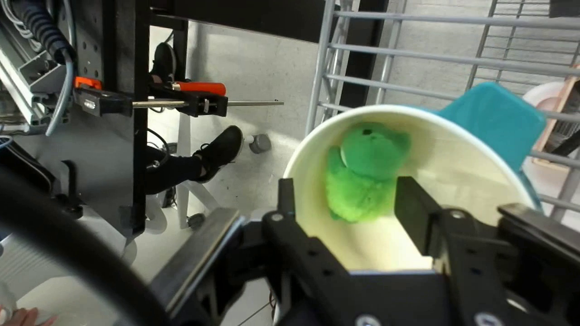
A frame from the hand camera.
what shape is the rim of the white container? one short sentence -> The rim is rounded, looking like an oval from this angle.
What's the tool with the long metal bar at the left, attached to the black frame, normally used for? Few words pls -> Holding things tightly together
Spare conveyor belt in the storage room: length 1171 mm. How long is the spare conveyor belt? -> 1171 mm
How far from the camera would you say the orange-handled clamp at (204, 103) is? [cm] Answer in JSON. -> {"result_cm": 35.4}
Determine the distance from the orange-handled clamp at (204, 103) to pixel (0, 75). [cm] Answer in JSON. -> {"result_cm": 26.6}
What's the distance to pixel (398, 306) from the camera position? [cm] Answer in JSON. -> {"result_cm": 8.4}
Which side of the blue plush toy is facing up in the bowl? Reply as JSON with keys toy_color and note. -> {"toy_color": "green", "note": "The plush toy is green, not blue; which side faces up isn't certain."}
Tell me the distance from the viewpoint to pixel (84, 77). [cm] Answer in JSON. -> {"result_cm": 34.5}
